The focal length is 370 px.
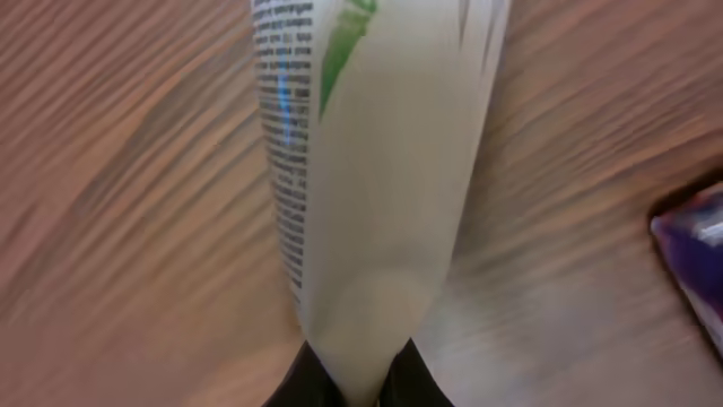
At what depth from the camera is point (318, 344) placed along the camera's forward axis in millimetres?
73

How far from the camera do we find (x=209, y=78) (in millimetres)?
145

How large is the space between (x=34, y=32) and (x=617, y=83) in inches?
8.91

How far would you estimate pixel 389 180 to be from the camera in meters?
0.100

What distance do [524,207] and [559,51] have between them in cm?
6.1

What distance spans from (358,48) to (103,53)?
11.4 centimetres

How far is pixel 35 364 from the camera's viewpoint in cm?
19.2

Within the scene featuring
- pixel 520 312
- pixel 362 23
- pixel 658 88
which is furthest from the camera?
pixel 520 312

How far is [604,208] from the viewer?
0.150m

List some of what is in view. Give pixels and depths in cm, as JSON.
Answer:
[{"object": "white packet", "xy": [373, 171], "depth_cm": 10.0}]

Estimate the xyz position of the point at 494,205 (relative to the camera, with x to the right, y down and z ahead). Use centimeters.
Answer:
(5.7, 0.1, 15.3)

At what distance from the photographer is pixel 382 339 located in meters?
0.074

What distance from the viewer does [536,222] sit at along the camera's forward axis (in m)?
0.154

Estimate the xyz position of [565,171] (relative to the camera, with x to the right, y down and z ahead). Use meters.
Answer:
(0.084, -0.012, 0.147)

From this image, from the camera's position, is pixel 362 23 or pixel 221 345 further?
pixel 221 345

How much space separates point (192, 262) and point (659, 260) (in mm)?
206

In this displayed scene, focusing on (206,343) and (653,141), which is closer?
(653,141)

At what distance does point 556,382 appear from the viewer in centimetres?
17.6
